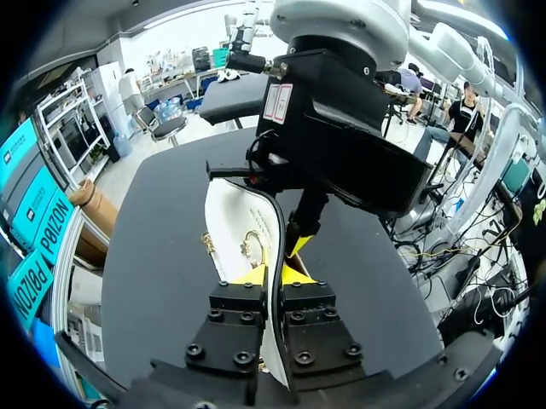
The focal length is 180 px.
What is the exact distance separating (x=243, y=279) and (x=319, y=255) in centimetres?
24.2

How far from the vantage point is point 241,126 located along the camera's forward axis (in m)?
1.088

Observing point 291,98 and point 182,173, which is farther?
point 182,173

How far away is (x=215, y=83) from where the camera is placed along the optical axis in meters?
1.537

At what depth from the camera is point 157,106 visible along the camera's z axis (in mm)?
2822

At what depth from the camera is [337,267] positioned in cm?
29.1

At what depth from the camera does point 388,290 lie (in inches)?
9.65

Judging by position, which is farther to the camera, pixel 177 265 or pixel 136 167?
pixel 136 167

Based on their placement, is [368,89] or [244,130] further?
[244,130]

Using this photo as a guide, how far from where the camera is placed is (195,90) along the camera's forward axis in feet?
11.498

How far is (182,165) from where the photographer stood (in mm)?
531

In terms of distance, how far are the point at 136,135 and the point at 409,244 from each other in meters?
4.798

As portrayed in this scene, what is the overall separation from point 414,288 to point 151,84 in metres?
5.523

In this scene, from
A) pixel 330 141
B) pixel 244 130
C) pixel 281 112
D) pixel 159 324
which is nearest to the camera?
pixel 330 141

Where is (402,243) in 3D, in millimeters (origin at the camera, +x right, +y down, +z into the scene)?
(827, 264, 917)

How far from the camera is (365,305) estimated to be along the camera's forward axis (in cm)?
23.7

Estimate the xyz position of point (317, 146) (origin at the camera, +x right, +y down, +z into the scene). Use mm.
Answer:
(19, -24, 74)

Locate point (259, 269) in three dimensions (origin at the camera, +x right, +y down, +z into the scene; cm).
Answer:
(-0.8, 4.2, 10.7)

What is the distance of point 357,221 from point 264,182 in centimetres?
30.4

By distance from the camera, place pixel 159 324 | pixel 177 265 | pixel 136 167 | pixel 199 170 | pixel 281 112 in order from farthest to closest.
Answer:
pixel 136 167
pixel 199 170
pixel 177 265
pixel 159 324
pixel 281 112

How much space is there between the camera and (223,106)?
0.888m

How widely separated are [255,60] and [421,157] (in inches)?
92.34

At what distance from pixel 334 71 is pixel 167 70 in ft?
17.401
